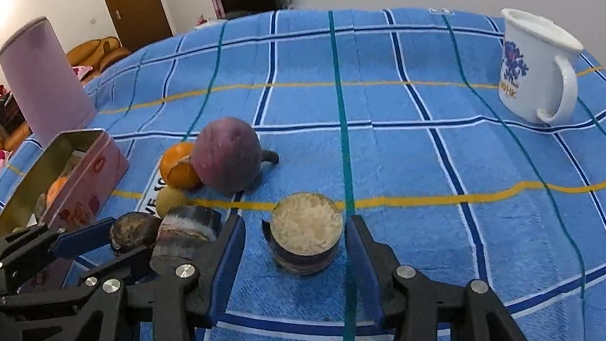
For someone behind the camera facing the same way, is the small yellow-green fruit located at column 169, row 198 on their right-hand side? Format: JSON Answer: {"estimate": "no"}
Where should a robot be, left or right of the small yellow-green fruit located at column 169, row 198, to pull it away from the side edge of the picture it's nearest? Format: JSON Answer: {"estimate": "right"}
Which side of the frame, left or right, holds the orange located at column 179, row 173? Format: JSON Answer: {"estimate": "left"}
